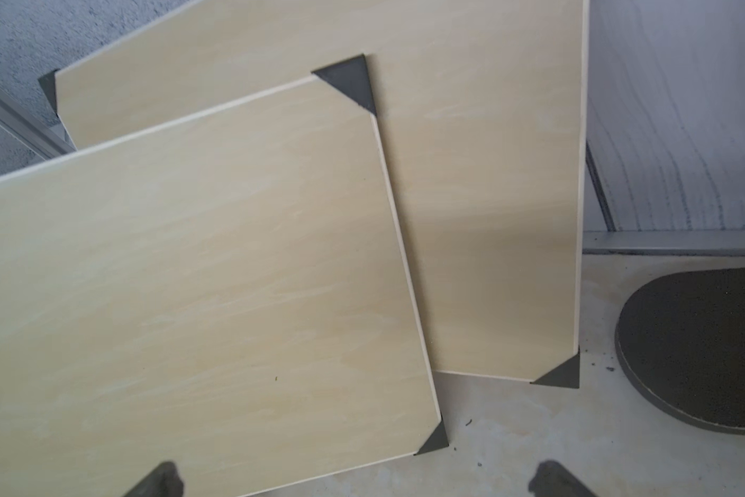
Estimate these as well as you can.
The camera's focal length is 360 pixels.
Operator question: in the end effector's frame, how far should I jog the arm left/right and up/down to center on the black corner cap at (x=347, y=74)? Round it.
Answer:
left: 1 centimetre; up: 9 centimetres
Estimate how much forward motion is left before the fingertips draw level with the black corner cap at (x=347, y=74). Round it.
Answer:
15 centimetres
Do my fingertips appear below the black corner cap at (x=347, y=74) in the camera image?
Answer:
yes
